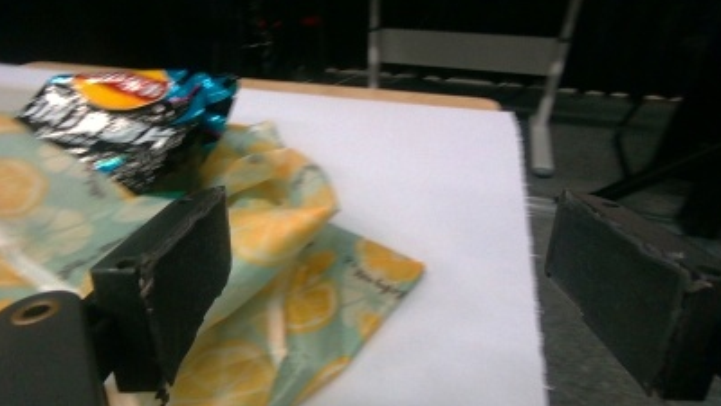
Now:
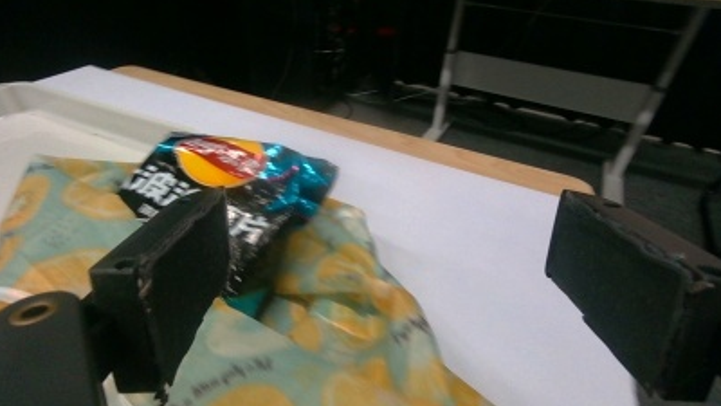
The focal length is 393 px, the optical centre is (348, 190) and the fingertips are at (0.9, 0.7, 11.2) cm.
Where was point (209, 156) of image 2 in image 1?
[108, 84]
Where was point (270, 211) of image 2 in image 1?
[176, 124]
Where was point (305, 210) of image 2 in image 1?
[213, 122]
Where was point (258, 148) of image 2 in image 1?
[160, 75]
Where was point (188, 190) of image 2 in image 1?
[88, 113]
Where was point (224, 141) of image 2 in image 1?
[123, 71]
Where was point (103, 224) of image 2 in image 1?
out of view
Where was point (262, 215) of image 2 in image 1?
[168, 127]
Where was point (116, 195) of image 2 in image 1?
[8, 121]
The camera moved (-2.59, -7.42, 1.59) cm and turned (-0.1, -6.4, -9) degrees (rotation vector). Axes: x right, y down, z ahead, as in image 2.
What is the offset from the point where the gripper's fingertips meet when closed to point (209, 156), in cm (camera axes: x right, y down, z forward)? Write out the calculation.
Match in image 1: (108, 84)
Lens distortion: small
Corrected for the turn = (108, 84) rotated by (0.1, 6.4, 9) degrees = (182, 58)
Parallax in y = 58 − 156 = -98 px
Pixels from centre = 58 − 190 = -132 px
Depth = (focal length × move down − pixels from centre × move ahead) / parallax = (393 × (-7.42) − (-132) × 1.59) / (-98) = (-2916.06 − (-209.88)) / (-98) = -2706.18 / (-98) = 27.6 cm
Right of the camera = (x − centre x) × depth / focal length = (209 − 348) × 27.6 / 393 = -9.8 cm
Down from the camera = (y − centre y) × depth / focal length = (156 − 190) × 27.6 / 393 = -2.4 cm
Offset = (right, down, depth) − fingertips = (-9.8, -2.4, 27.6) − (0.9, 0.7, 11.2) = (-10.7, -3.1, 16.4) cm
Would the fingertips close on that exact spot? no
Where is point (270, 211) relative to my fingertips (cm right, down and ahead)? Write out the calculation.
Match in image 1: (176, 124)
Lens distortion: small
Corrected for the turn = (176, 124) rotated by (0.1, 6.4, 9) degrees = (238, 104)
Parallax in y = 104 − 211 = -107 px
Pixels from centre = 104 − 190 = -86 px
Depth = (focal length × move down − pixels from centre × move ahead) / parallax = (393 × (-7.42) − (-86) × 1.59) / (-107) = (-2916.06 − (-136.74)) / (-107) = -2779.32 / (-107) = 26.0 cm
Right of the camera = (x − centre x) × depth / focal length = (270 − 348) × 26.0 / 393 = -5.2 cm
Down from the camera = (y − centre y) × depth / focal length = (211 − 190) × 26.0 / 393 = 1.4 cm
Offset = (right, down, depth) − fingertips = (-5.2, 1.4, 26.0) − (0.9, 0.7, 11.2) = (-6.1, 0.7, 14.8) cm
Would the fingertips close on that exact spot? no
